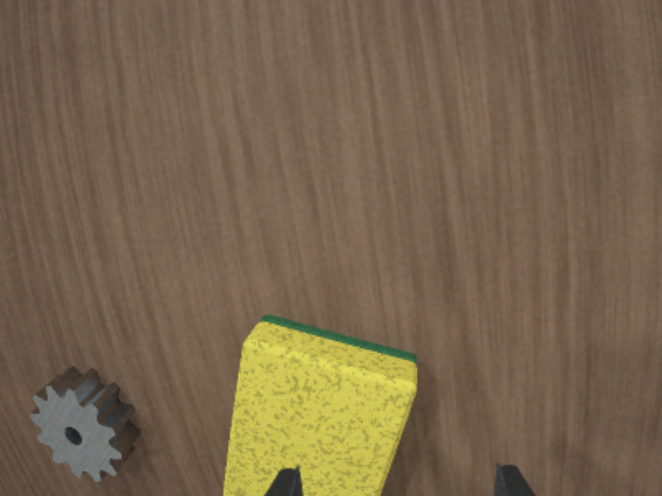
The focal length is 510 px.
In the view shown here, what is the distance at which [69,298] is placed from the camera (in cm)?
20.3

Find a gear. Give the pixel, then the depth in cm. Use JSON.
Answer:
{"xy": [91, 417], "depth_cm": 19.4}

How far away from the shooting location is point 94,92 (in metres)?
0.18

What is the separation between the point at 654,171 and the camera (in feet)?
0.50

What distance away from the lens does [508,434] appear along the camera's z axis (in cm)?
18.7

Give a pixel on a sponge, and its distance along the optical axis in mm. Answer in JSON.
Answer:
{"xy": [316, 427], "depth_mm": 170}

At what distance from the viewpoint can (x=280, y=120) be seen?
6.75 inches

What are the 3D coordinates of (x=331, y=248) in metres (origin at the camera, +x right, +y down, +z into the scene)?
(0.000, 0.000, 0.180)

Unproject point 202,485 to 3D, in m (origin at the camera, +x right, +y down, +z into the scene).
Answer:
(-0.062, 0.109, 0.218)

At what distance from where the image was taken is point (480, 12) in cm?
15.2

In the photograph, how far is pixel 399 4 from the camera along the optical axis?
0.16 metres

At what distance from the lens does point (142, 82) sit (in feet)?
0.58
